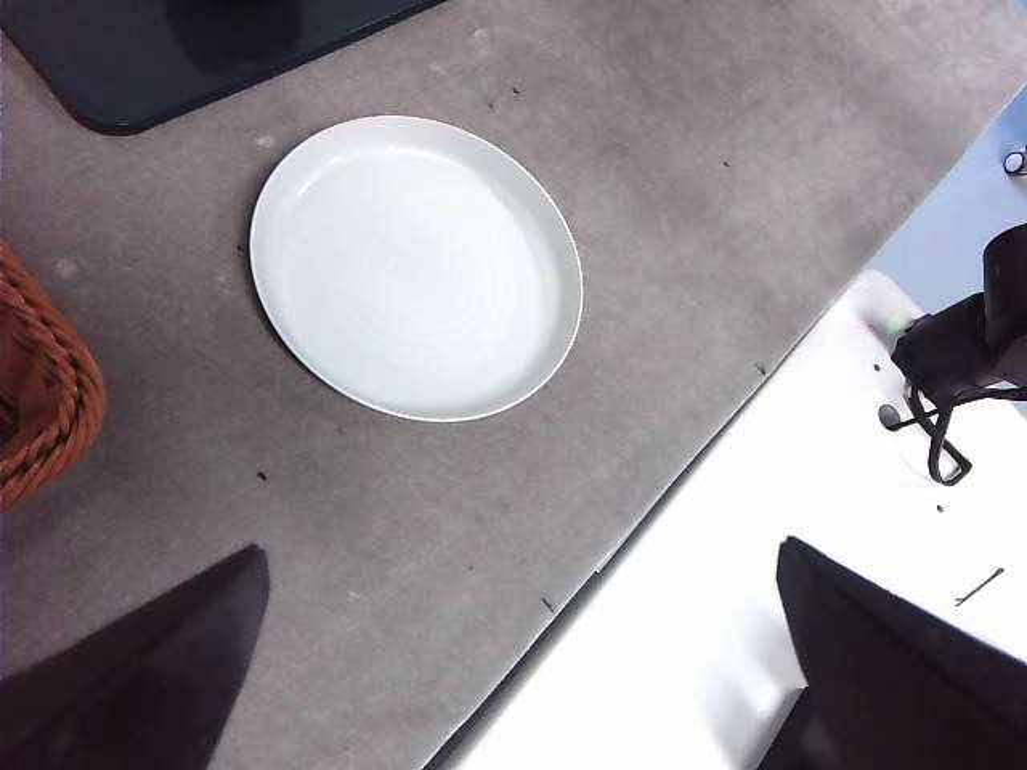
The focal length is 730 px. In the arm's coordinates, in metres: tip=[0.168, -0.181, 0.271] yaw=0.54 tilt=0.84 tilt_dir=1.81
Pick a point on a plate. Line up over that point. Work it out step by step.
Plate: pixel (414, 263)
Where the gripper would land: (359, 666)
Gap right in the picture ~ 0.009 m
Gap up in the picture ~ 0.214 m
Picture right, in the arm's axes = (cos(yaw), sin(yaw)) = (cos(0.54), sin(0.54)) = (0.858, 0.514)
Picture up, in the arm's axes = (-sin(yaw), cos(yaw)) = (-0.514, 0.858)
Move = gap right * picture right + gap up * picture up = 0.009 * (0.858, 0.514) + 0.214 * (-0.514, 0.858) = (-0.102, 0.188) m
New position = tip + move = (0.168, -0.181) + (-0.102, 0.188) = (0.066, 0.007) m
Distance to move = sqrt((-0.102)**2 + 0.188**2) = 0.214 m
Lined up already (within 0.02 m)? 0.214 >= 0.02, so no
